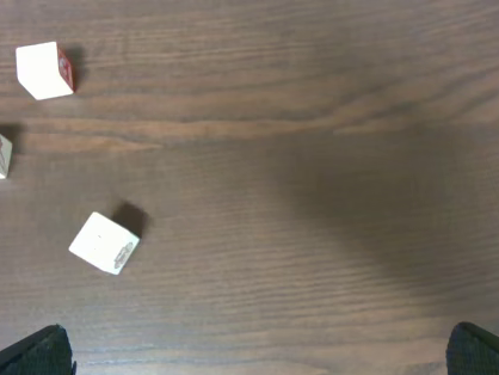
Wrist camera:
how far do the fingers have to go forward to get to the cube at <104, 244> 15.3 centimeters
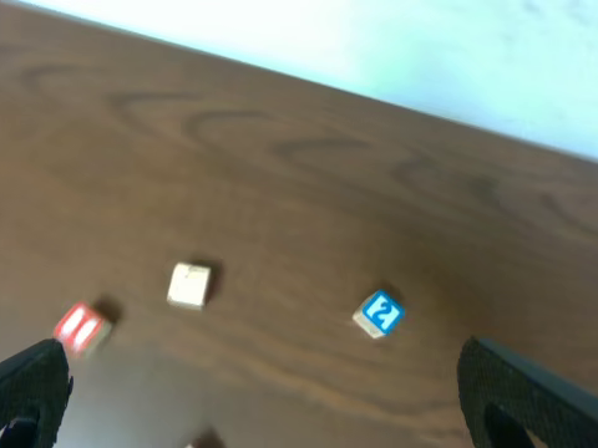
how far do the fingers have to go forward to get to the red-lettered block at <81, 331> 19.6 centimeters
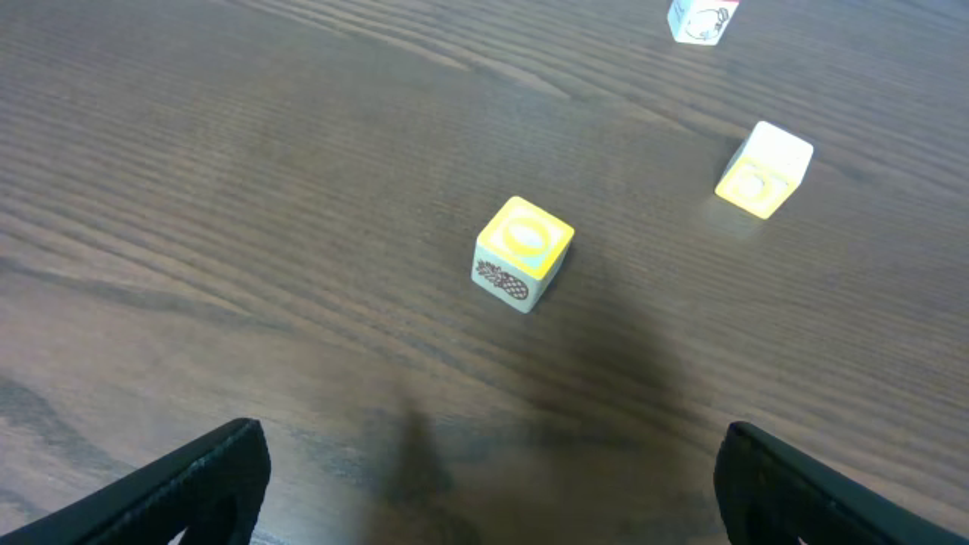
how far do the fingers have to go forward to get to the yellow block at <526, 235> 10.9 centimeters
